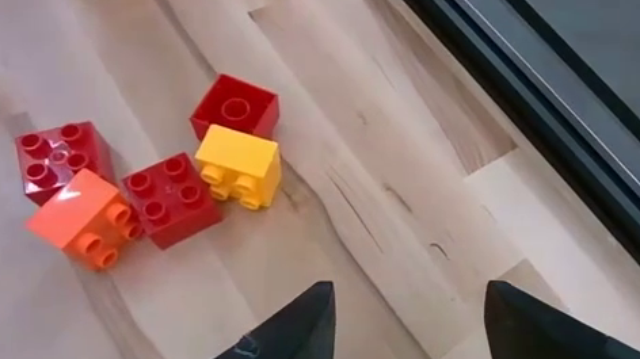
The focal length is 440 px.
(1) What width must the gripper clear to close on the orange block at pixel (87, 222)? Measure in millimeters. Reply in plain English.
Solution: For the orange block at pixel (87, 222), the width is 35 mm.
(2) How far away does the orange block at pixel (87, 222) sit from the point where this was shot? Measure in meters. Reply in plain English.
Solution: Measured from the camera, the orange block at pixel (87, 222) is 0.175 m away.
